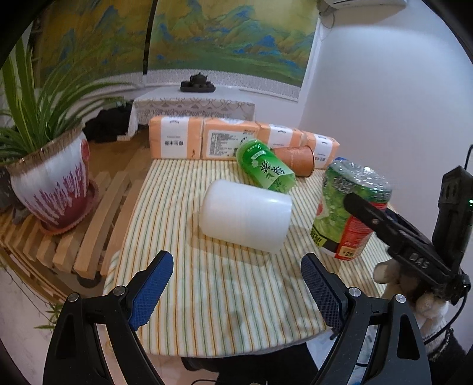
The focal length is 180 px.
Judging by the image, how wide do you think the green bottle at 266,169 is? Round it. around 6 centimeters
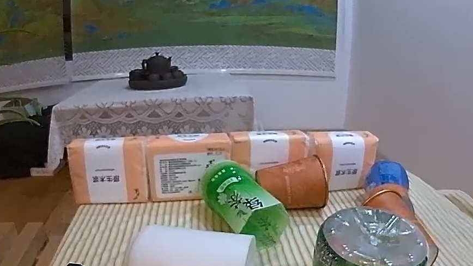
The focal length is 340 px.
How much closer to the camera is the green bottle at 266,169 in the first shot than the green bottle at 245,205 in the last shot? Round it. 5 centimeters
